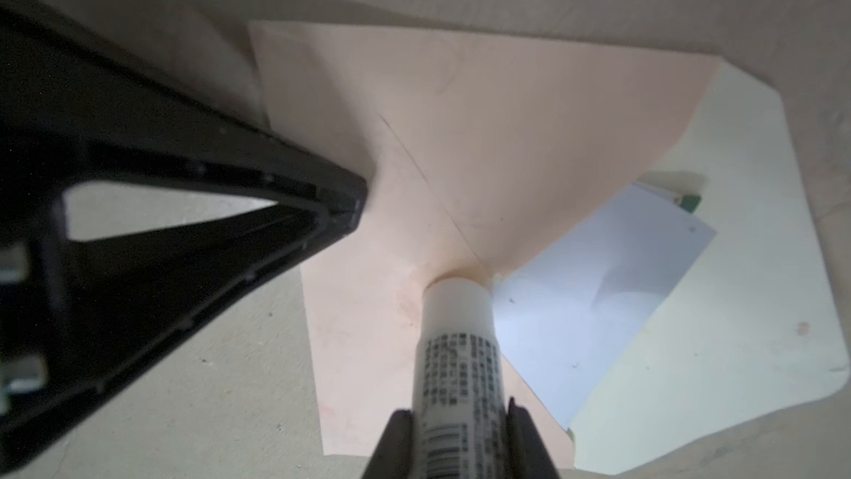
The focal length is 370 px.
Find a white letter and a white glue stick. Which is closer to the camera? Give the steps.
White letter: pixel (594, 287), depth ≈ 12.1 cm
White glue stick: pixel (458, 339), depth ≈ 9.8 cm
Compare the depths: 9.8 < 12.1
Answer: white glue stick
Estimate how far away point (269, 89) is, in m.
0.096
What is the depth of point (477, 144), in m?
0.101
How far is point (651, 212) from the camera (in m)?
0.110
